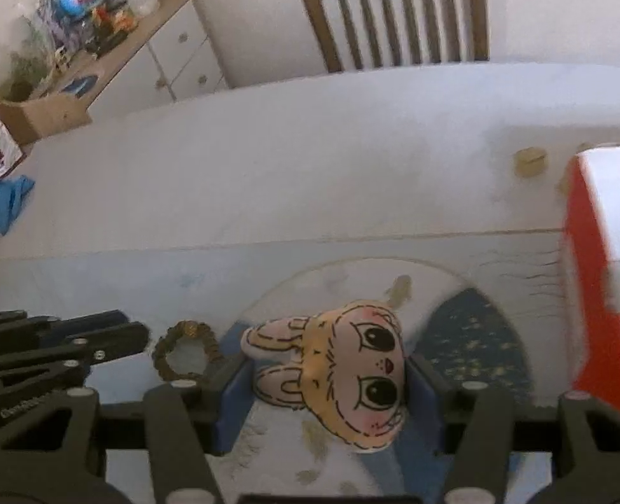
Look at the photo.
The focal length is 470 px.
The spot at 335,101 sits 22 inches from the camera.
The range from the camera to the spot at 555,374 is 11 inches.
The distance from the spot at 453,356 to the spot at 617,135 is 12 inches.
By my estimate, the spot at 464,410 is 4 inches from the camera.
From where the picture was taken, the spot at 302,292 is about 15 inches away.
A straight line from the spot at 302,292 to the spot at 141,335 would be 6 inches long.
The estimated depth of the spot at 617,135 from the camera is 16 inches.
Between the spot at 141,335 and the spot at 453,356, the one lying at greater depth is the spot at 453,356.
